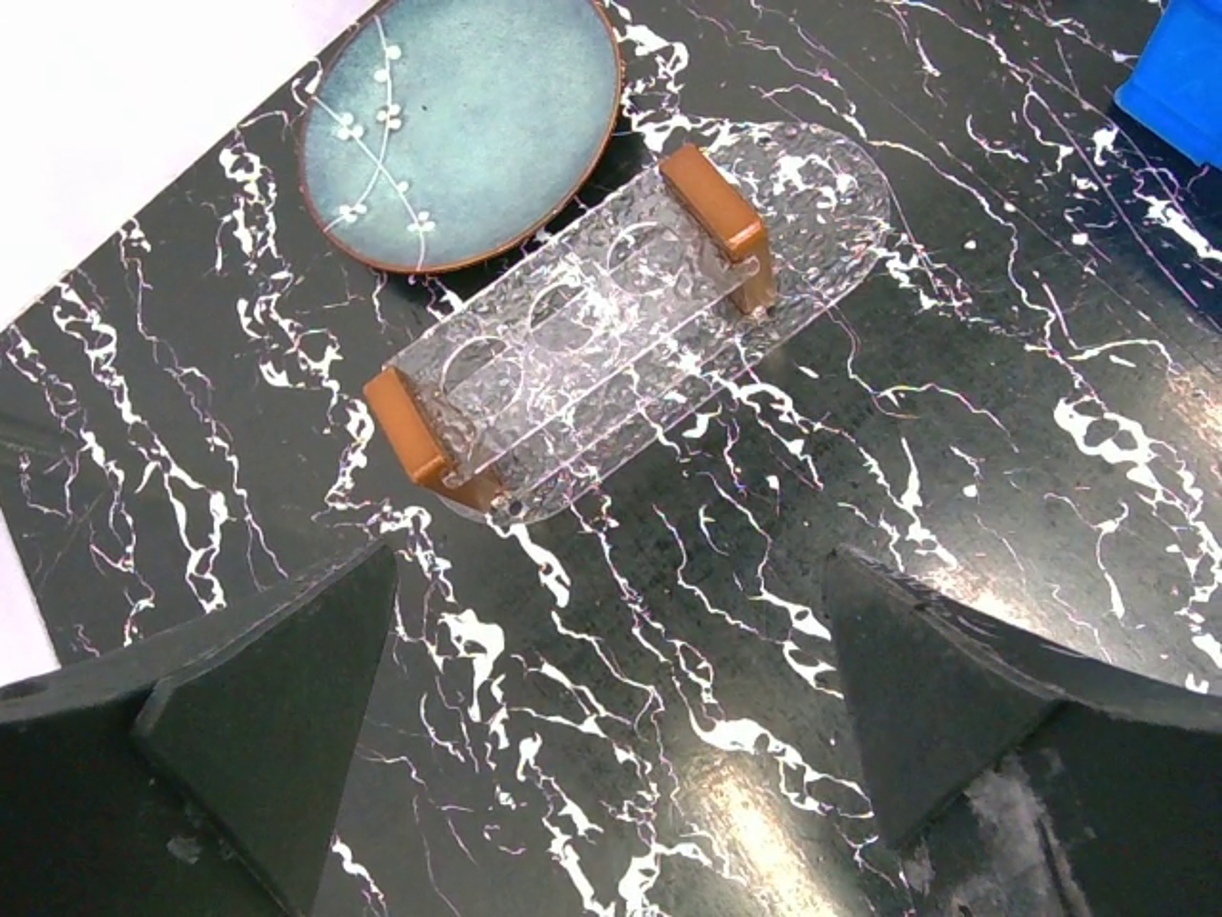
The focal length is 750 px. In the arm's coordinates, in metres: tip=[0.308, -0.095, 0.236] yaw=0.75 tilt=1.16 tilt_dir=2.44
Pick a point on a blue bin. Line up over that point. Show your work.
Blue bin: pixel (1173, 94)
Going straight down, the gripper lands at: (733, 630)
Error right in the image ≈ 0.212 m
Error up in the image ≈ 0.233 m
Image right, in the arm's axes = (cos(yaw), sin(yaw)) = (cos(0.75), sin(0.75)) = (0.732, 0.682)
Image up, in the arm's axes = (-sin(yaw), cos(yaw)) = (-0.682, 0.732)
Move = error right × image right + error up × image up = 0.212 × (0.732, 0.682) + 0.233 × (-0.682, 0.732) = (-0.004, 0.315) m
Goal = tip + move = (0.308, -0.095) + (-0.004, 0.315) = (0.304, 0.220) m
Length of the move = √((-0.004)² + 0.315²) = 0.315 m
Lined up before the move (within 0.02 m)? 0.315 ≥ 0.02, so no
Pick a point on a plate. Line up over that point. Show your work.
Plate: pixel (461, 119)
Going straight down, the gripper lands at: (733, 630)
Error right in the image ≈ -0.157 m
Error up in the image ≈ 0.314 m
Image right, in the arm's axes = (cos(yaw), sin(yaw)) = (cos(0.75), sin(0.75)) = (0.732, 0.682)
Image up, in the arm's axes = (-sin(yaw), cos(yaw)) = (-0.682, 0.732)
Move = error right × image right + error up × image up = -0.157 × (0.732, 0.682) + 0.314 × (-0.682, 0.732) = (-0.329, 0.123) m
Goal = tip + move = (0.308, -0.095) + (-0.329, 0.123) = (-0.021, 0.028) m
Length of the move = √((-0.329)² + 0.123²) = 0.351 m
Lined up before the move (within 0.02 m)? 0.351 ≥ 0.02, so no
